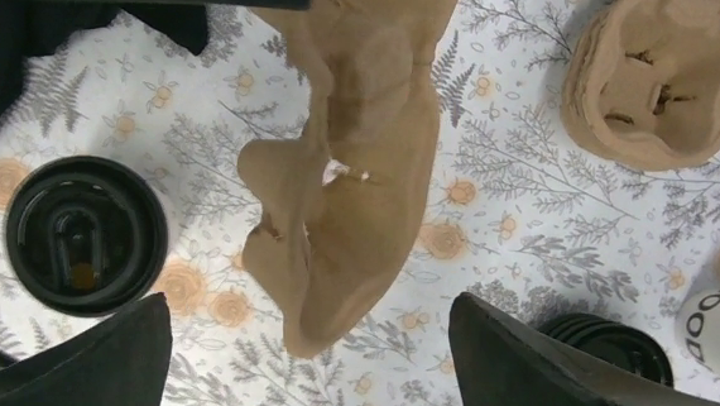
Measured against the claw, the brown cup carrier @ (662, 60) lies right.
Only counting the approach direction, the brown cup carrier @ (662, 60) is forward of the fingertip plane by 10.3 in.
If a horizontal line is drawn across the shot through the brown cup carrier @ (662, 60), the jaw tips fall below it.
